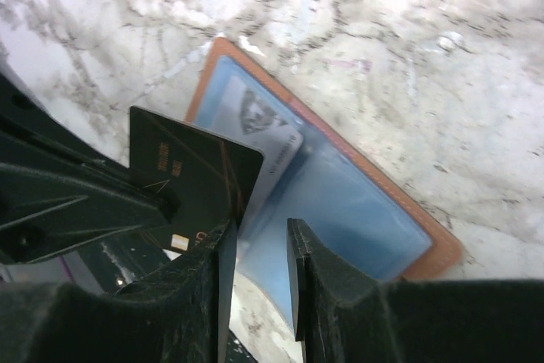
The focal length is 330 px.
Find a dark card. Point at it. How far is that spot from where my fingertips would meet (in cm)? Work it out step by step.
Where the fingertips would meet: at (262, 224), depth ≈ 14.9 cm
Dark card: at (193, 166), depth ≈ 13.8 cm
Ahead = object depth − fingertip depth = 13.8 − 14.9 = -1.1 cm
Right of the fingertips ≈ -2.9 cm
Down from the fingertips ≈ -2.5 cm
Total distance = √(ahead² + right² + down²) = √((-1.1)² + (-2.9)² + (-2.5)²) = 4.0 cm
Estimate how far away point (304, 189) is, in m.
0.160
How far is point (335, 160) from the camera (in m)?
0.148
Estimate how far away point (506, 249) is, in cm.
11.9
